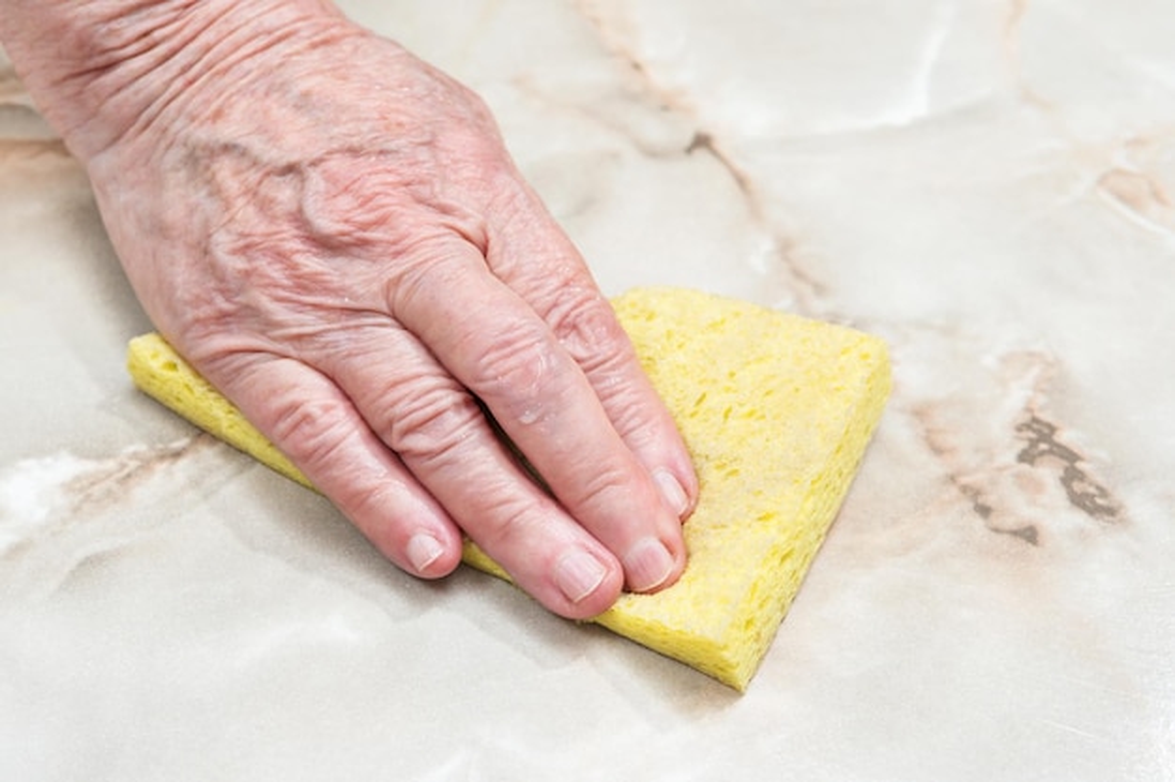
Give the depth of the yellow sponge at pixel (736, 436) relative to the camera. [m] Approx. 0.368 meters
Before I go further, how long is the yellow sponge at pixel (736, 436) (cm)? Approx. 14.5 centimeters
